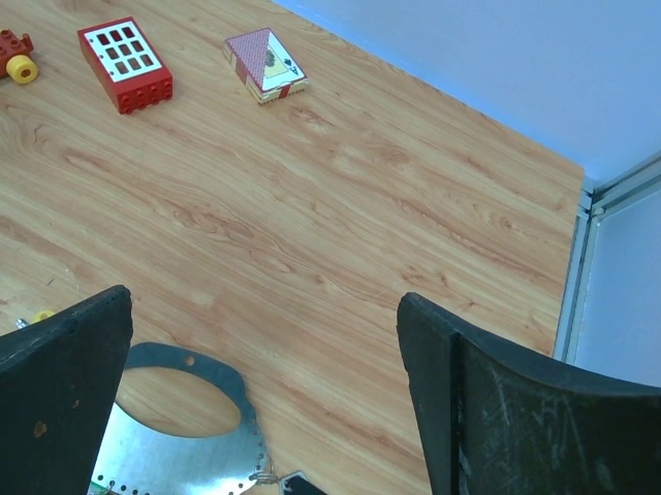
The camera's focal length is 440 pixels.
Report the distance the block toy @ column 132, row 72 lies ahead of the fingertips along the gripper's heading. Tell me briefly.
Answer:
Around 35.4 cm to go.
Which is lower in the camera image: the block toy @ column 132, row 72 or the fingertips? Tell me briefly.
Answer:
The fingertips are lower in the camera image.
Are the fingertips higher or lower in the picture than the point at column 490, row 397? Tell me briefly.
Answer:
In the picture, the fingertips appear higher than the point at column 490, row 397.
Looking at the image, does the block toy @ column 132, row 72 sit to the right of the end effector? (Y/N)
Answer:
N
